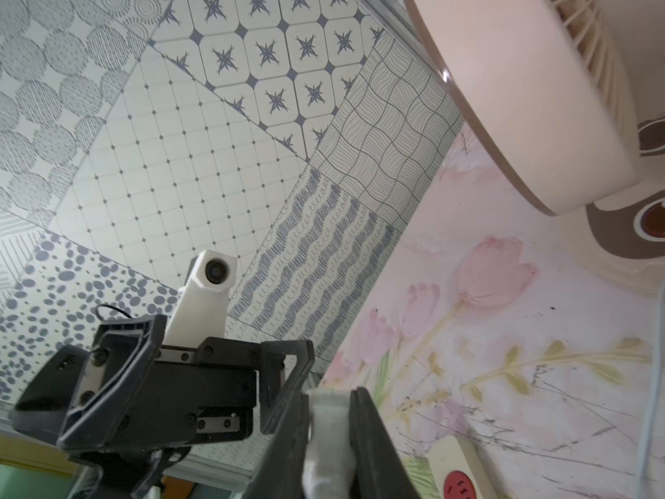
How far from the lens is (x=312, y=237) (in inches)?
24.74

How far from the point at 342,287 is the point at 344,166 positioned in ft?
0.865

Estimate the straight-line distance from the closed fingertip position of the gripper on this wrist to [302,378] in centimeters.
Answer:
11.0

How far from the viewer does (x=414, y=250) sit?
1.884 feet

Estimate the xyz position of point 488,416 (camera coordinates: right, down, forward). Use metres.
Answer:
(0.178, 0.177, 0.328)

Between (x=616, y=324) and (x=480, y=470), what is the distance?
189 millimetres

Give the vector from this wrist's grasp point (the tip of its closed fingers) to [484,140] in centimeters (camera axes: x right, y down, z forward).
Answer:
(8.8, -10.6, 6.3)

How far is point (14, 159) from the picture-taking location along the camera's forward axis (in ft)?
1.477

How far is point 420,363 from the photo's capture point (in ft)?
1.439

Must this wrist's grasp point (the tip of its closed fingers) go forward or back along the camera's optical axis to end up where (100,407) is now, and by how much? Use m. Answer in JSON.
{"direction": "forward", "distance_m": 0.046}

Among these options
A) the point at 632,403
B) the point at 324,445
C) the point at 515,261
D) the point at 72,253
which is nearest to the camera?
the point at 324,445

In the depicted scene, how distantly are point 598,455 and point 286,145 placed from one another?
1.921 feet

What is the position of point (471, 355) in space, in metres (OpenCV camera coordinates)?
(0.183, 0.130, 0.376)

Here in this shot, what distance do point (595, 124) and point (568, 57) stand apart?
0.111ft

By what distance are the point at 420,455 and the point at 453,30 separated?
427mm

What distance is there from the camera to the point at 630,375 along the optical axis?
0.250 meters

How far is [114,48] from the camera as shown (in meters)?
0.456

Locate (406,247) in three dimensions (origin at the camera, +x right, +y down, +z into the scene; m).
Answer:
(0.159, -0.006, 0.604)

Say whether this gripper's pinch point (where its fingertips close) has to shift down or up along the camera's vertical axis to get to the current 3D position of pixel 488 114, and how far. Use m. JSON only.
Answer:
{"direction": "up", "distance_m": 0.115}

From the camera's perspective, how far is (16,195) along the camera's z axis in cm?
46.1

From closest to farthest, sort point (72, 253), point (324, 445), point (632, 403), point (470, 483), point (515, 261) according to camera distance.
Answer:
point (324, 445)
point (632, 403)
point (470, 483)
point (515, 261)
point (72, 253)

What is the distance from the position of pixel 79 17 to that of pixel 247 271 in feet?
1.588

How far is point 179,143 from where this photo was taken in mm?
517

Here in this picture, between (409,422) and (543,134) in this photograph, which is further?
(409,422)

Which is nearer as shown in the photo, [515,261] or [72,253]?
[515,261]

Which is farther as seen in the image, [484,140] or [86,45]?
[86,45]

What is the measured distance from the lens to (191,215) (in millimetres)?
550
